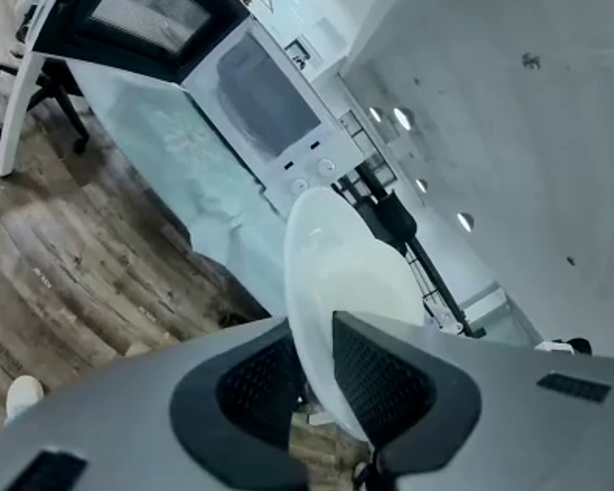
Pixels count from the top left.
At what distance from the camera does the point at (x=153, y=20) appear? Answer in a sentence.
From the viewpoint of this photo, the point at (x=153, y=20) is 23.8 cm away.
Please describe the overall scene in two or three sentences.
A gripper with dark, textured fingertips holds a pale, rounded dish in an indoor room. Beyond it, a white microwave with its door open stands on a table covered with a light bluish-green cloth. The view is tilted, with a brown plank-patterned floor on the left and a pale ceiling with several lights on the right.
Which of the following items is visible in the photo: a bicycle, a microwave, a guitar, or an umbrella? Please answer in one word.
Microwave
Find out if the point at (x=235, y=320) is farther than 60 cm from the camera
yes
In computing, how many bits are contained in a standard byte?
Eight bits
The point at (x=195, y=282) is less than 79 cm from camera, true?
no
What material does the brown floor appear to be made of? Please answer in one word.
Wood
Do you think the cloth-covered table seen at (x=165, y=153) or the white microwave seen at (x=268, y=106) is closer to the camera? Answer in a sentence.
Between the cloth-covered table seen at (x=165, y=153) and the white microwave seen at (x=268, y=106), the lens is nearest to the cloth-covered table.
